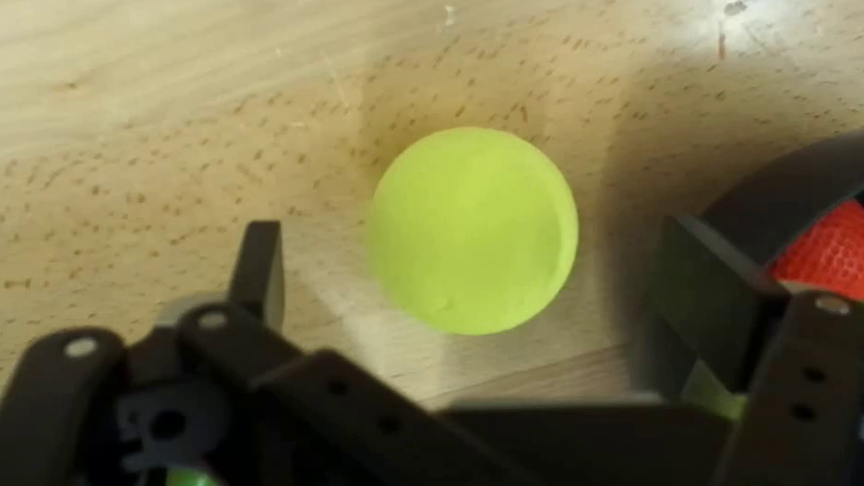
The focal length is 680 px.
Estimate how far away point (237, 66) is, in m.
0.203
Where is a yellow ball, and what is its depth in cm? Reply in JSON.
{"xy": [471, 232], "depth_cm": 17.1}
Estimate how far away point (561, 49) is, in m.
0.212
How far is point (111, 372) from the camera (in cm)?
9.9
